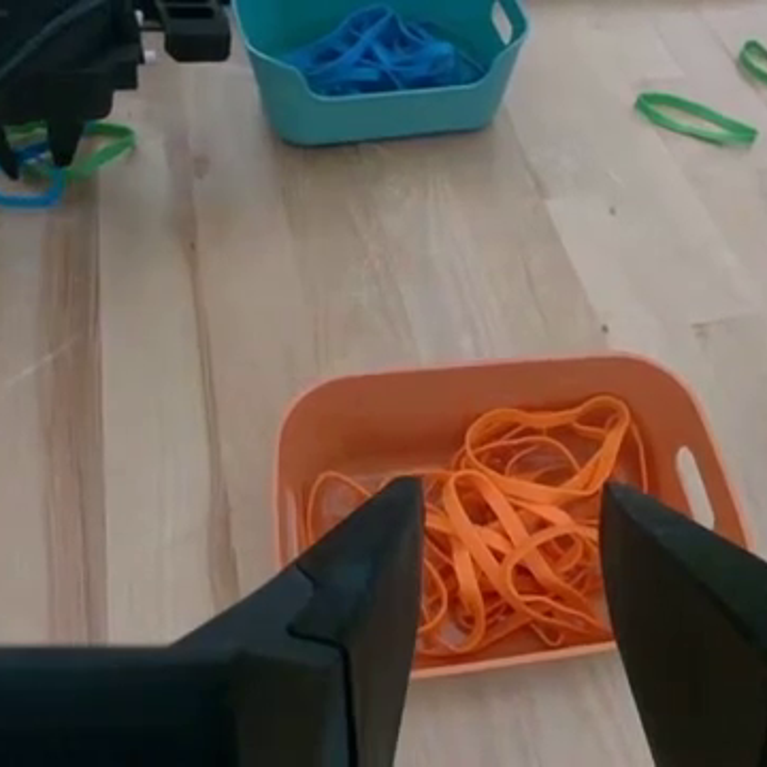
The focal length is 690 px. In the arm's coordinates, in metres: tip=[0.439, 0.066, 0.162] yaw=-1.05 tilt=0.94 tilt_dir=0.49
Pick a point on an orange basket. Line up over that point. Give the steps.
Orange basket: pixel (491, 399)
Spot straight below the gripper: (465, 691)
Gap right in the picture ≈ 0.008 m
Gap up in the picture ≈ 0.098 m
Picture right, in the arm's axes = (cos(yaw), sin(yaw)) = (cos(-1.05), sin(-1.05)) = (0.498, -0.867)
Picture up, in the arm's axes = (-sin(yaw), cos(yaw)) = (0.867, 0.498)
Move = gap right × picture right + gap up × picture up = 0.008 × (0.498, -0.867) + 0.098 × (0.867, 0.498) = (0.089, 0.042) m
New position = tip + move = (0.439, 0.066) + (0.089, 0.042) = (0.528, 0.108) m
Distance to move = √(0.089² + 0.042²) = 0.098 m
Lined up before the move (within 0.02 m)? 0.098 ≥ 0.02, so no
